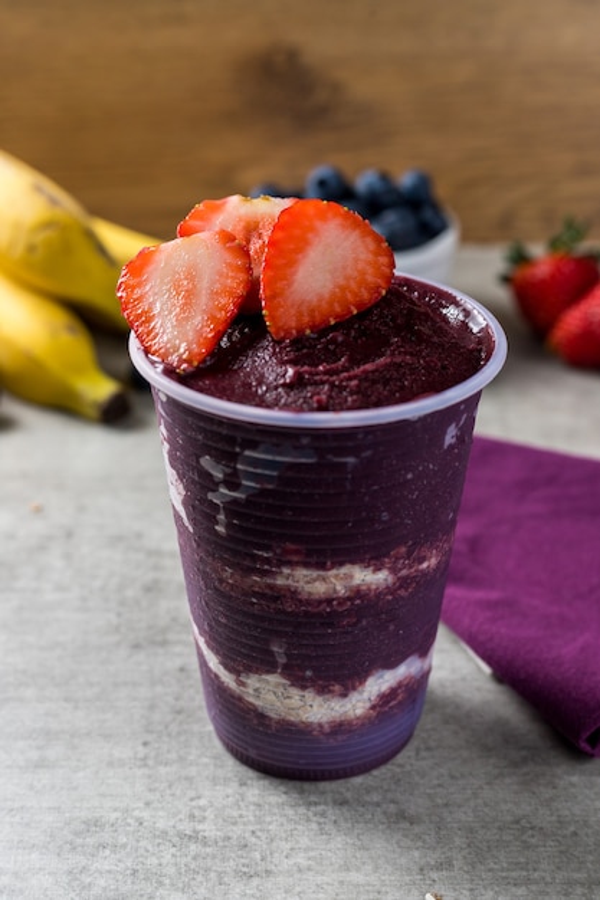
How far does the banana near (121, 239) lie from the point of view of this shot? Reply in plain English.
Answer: About 22.4 inches.
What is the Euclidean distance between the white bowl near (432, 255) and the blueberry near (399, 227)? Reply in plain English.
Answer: Roughly 0.6 inches.
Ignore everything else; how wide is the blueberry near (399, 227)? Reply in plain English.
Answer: Maybe 0.7 inches.
